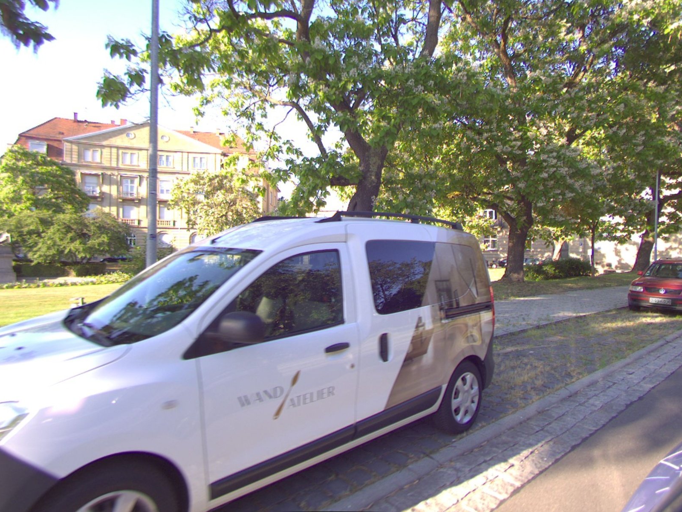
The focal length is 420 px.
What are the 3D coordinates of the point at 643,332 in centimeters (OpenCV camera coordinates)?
(588, 142, 835)

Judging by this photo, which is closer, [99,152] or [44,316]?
[44,316]

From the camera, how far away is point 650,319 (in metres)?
9.85

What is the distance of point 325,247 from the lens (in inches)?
109

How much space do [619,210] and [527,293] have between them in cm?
1041

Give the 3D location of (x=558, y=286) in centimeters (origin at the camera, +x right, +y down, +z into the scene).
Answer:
(845, 112, 1666)

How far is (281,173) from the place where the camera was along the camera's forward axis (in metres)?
14.1

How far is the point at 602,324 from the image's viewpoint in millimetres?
9088

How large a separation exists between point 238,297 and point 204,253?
1227 mm

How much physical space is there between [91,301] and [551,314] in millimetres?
9162

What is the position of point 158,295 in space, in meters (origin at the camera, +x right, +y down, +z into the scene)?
(-1.07, 0.22, 2.46)

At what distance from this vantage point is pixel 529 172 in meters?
14.1

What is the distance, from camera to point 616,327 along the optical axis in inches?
343

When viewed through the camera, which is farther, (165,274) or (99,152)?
(99,152)

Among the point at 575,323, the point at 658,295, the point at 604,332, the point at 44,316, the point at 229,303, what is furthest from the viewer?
the point at 658,295

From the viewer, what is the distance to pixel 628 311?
11.2m

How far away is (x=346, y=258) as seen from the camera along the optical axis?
2.89 m

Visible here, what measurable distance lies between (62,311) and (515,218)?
1824cm

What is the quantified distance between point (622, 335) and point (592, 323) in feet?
3.80

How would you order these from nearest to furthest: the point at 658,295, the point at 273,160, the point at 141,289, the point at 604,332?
the point at 141,289 → the point at 604,332 → the point at 658,295 → the point at 273,160

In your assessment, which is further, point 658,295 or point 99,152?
point 99,152

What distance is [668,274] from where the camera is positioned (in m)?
12.8

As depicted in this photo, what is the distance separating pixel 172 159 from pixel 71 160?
46.4 ft
